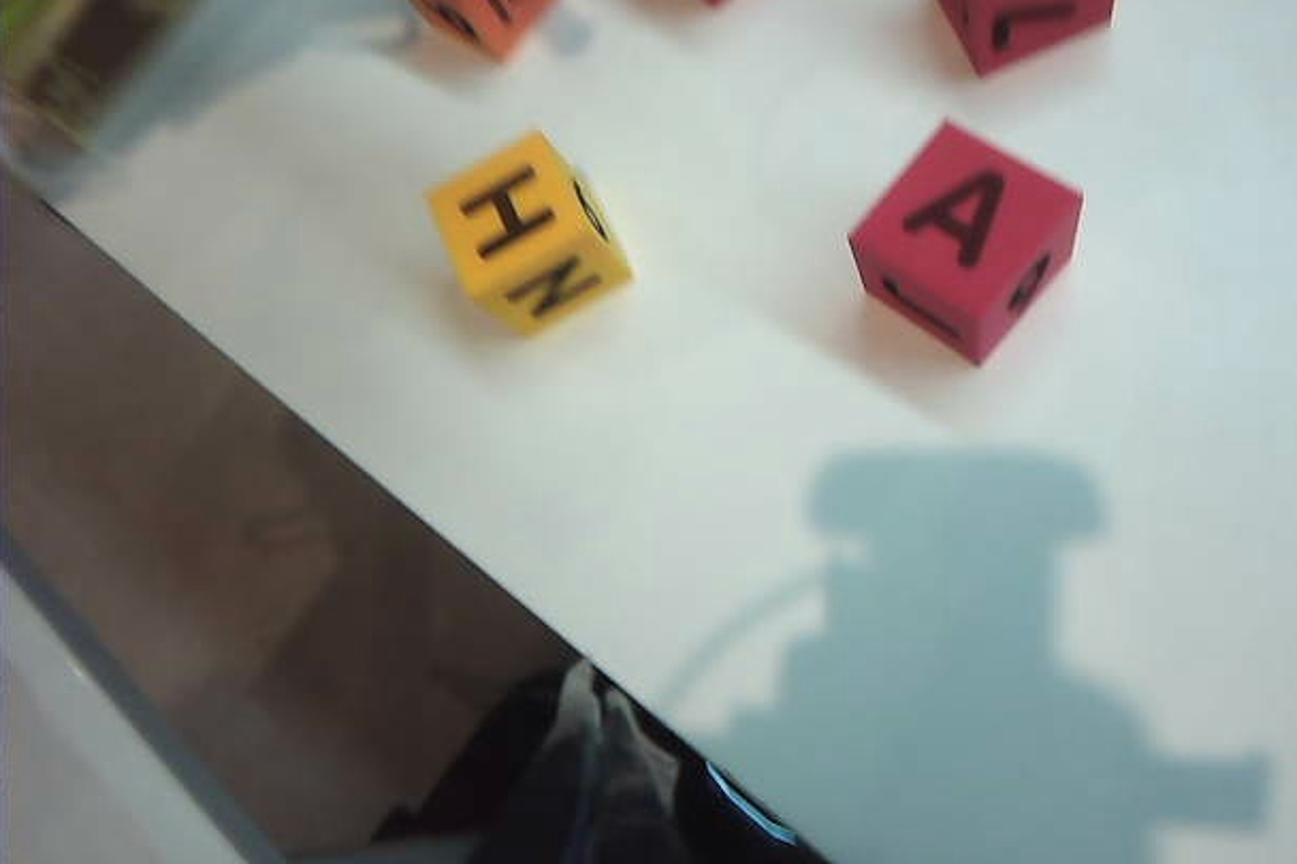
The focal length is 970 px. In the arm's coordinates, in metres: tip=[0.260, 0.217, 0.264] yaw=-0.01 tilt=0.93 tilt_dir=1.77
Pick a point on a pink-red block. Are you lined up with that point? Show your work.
Pink-red block: at (969, 233)
Where the gripper would land, going straight down: (870, 717)
Gap right in the picture ≈ 0.042 m
Gap up in the picture ≈ 0.139 m
Picture right, in the arm's axes = (cos(yaw), sin(yaw)) = (cos(-0.01), sin(-0.01)) = (1.000, -0.010)
Picture up, in the arm's axes = (-sin(yaw), cos(yaw)) = (0.010, 1.000)
Move = gap right × picture right + gap up × picture up = 0.042 × (1.000, -0.010) + 0.139 × (0.010, 1.000) = (0.043, 0.139) m
Target = tip + move = (0.260, 0.217) + (0.043, 0.139) = (0.303, 0.356) m
Distance to move = √(0.043² + 0.139²) = 0.145 m
Lined up (within 0.02 m)? 0.145 ≥ 0.02, so no
